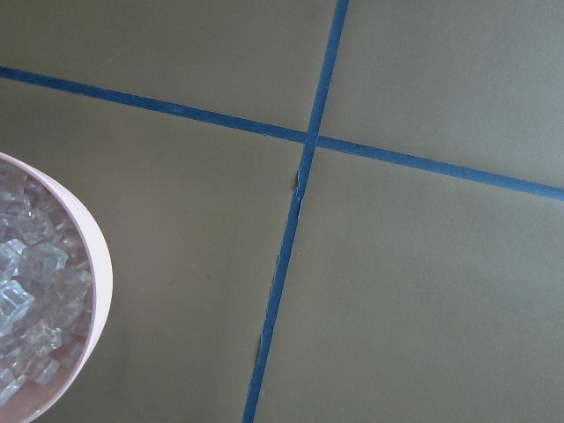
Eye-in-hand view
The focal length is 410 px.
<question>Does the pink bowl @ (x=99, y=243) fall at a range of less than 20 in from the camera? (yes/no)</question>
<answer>yes</answer>
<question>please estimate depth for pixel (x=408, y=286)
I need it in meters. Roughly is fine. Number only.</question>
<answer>0.36</answer>
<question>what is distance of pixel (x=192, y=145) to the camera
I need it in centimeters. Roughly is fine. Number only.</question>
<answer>36</answer>
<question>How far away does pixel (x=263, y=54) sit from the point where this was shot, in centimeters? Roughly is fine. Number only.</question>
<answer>36</answer>
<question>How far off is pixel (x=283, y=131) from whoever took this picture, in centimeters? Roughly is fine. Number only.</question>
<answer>36</answer>
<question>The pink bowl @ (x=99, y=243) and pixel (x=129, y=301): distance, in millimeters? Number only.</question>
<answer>87</answer>
